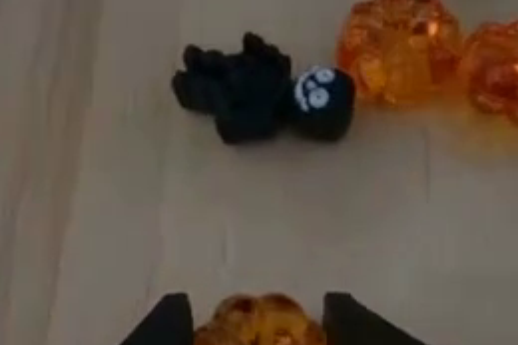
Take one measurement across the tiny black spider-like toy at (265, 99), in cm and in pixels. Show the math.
True span ≈ 3.4 cm
Endpoints: (183, 63), (344, 134)
Span in pixels = √((344 - 183)² + (134 - 63)²) = 176 px
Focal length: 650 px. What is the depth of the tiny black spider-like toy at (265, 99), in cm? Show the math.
Distance from the camera = focal length · true span / span in pixels = 650 · 3.4 / 176 = 12.6 cm
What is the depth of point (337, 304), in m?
0.101
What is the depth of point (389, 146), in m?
0.123
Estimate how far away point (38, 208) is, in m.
0.131
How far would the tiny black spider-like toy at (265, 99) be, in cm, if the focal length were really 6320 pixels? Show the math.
Distance from the camera = focal length · true span / span in pixels = 6320 · 3.4 / 176 = 122.1 cm
